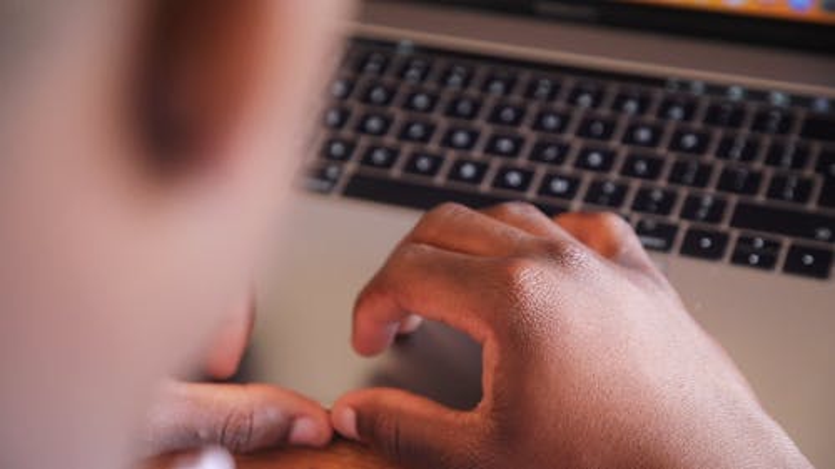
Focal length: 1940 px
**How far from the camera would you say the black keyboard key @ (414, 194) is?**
31.3 in

